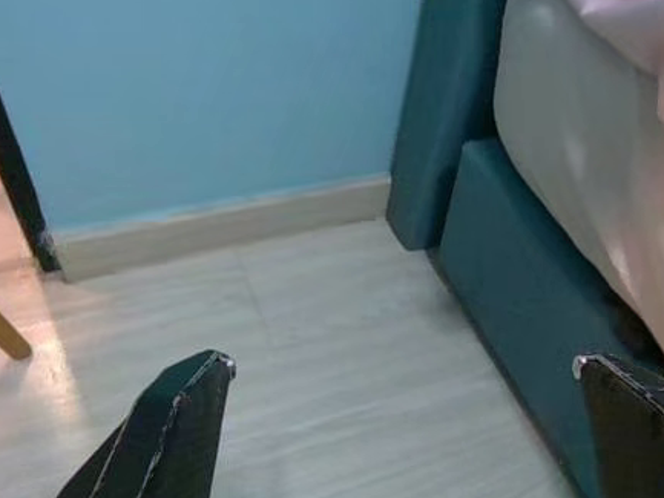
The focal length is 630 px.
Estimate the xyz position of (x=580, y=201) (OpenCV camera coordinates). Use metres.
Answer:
(0.221, -0.043, 0.543)

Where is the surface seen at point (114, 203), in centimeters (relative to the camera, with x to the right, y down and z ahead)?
(-27.9, -5.8, 81.8)

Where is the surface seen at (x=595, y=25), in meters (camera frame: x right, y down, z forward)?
(0.202, -0.171, 0.473)

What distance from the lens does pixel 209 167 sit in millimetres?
819

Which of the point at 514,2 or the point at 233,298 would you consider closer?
the point at 514,2

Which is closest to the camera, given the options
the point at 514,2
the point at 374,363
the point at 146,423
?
the point at 146,423

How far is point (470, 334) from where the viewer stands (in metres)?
0.822

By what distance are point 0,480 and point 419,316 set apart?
52.4 centimetres

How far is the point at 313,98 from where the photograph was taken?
0.787 metres

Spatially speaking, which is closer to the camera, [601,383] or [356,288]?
[601,383]

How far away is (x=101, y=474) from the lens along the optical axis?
0.245ft

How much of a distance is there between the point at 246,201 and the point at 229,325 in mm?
179

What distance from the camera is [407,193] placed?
89.9 cm

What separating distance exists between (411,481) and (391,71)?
1.634ft

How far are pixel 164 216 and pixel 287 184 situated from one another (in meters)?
0.172

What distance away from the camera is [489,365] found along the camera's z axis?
31.20 inches

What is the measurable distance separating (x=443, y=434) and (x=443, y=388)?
6.4 cm

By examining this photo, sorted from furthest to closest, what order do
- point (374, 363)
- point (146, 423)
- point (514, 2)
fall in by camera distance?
1. point (374, 363)
2. point (514, 2)
3. point (146, 423)

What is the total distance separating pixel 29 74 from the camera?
665mm

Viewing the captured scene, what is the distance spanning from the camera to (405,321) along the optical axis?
0.831m

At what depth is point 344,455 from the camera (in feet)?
2.278

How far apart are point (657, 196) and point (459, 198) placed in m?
0.380

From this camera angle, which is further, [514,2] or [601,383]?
[514,2]
